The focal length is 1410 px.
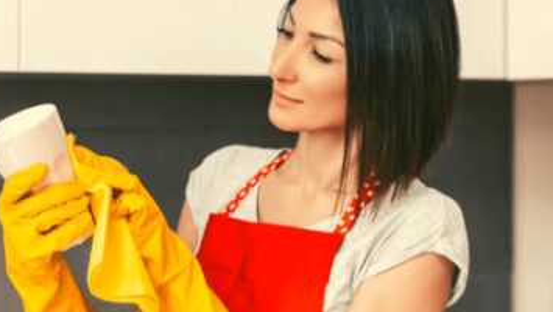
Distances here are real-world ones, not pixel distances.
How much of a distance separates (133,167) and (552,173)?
90 cm

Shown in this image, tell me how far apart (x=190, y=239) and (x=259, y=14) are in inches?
13.4

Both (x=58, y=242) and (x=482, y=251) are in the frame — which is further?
(x=482, y=251)

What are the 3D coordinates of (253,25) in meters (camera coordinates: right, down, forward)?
(-0.03, -0.17, 1.91)

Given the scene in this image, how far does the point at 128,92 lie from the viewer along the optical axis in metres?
2.16

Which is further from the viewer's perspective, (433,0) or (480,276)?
(480,276)

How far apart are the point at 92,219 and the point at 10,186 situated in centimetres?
9

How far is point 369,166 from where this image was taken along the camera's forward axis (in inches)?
61.3

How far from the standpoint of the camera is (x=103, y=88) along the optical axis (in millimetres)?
2137

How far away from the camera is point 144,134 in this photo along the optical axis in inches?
85.8

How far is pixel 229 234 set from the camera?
5.50 ft

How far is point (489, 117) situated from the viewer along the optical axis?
8.59ft

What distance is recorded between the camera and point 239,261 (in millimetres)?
1648

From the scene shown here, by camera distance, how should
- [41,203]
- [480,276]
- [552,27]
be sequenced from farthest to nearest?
[480,276], [552,27], [41,203]

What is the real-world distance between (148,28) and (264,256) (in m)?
0.36

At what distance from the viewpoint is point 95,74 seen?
5.79 feet

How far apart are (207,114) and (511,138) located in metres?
0.67

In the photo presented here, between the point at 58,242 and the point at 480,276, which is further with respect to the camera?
the point at 480,276

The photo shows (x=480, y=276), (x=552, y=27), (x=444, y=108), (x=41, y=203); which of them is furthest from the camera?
(x=480, y=276)

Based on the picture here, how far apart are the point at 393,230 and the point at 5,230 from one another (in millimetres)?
438

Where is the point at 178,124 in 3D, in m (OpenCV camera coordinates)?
(-0.15, -0.05, 2.22)

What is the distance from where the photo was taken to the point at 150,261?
137 cm

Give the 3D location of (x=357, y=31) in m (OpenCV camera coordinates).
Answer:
(0.09, -0.13, 1.52)
